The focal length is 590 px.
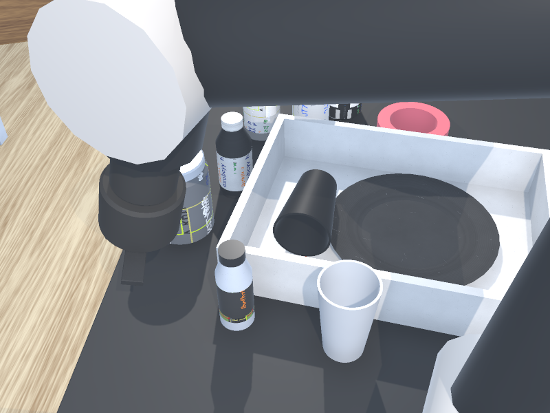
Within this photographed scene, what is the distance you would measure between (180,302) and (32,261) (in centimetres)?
135.6

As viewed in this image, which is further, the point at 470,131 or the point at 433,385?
the point at 470,131

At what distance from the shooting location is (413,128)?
100.8 cm

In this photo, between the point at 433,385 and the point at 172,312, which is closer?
the point at 433,385

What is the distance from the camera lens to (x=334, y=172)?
93.1 centimetres

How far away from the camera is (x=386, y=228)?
831 millimetres

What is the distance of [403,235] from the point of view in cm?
81.9

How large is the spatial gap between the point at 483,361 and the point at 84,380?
1.494ft

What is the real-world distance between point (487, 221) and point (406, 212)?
111 mm

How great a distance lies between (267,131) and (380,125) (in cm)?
18.7

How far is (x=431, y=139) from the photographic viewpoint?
0.87 m

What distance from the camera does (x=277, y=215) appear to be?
2.817 ft

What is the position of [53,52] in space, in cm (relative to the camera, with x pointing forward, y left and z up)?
(31.1, 11.6, 8.1)

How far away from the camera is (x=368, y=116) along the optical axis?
3.453 ft

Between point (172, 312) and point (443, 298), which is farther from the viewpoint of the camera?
point (172, 312)

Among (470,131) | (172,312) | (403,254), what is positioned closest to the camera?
(172,312)

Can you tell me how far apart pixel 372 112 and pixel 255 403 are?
1.966 feet

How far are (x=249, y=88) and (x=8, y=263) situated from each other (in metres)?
1.85

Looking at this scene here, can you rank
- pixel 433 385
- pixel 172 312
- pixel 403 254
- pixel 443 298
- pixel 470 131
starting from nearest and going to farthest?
pixel 433 385 < pixel 443 298 < pixel 172 312 < pixel 403 254 < pixel 470 131

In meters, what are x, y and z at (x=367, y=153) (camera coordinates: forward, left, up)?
(0.920, -0.143, 0.081)

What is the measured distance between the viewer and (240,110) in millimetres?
1073

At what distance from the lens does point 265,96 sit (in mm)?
303

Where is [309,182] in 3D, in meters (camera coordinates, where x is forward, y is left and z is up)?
(0.800, -0.046, 0.032)
